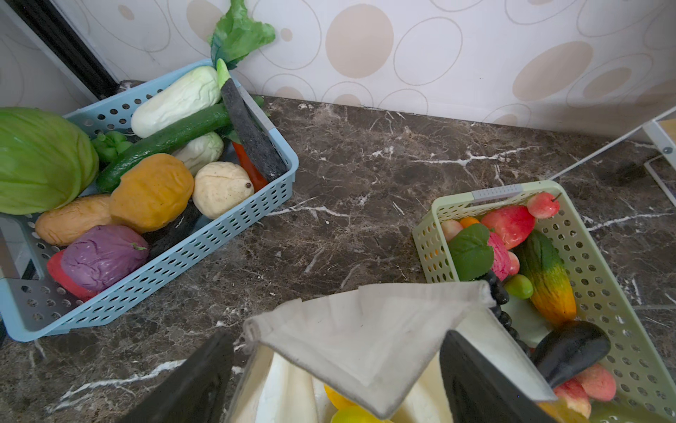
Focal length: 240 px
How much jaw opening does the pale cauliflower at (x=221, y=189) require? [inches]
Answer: approximately 2.8 inches
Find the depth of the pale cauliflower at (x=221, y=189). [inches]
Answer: approximately 10.8 inches
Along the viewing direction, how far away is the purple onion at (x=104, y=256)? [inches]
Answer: approximately 8.2 inches
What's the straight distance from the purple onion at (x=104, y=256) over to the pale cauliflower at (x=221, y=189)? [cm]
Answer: approximately 11.5 centimeters
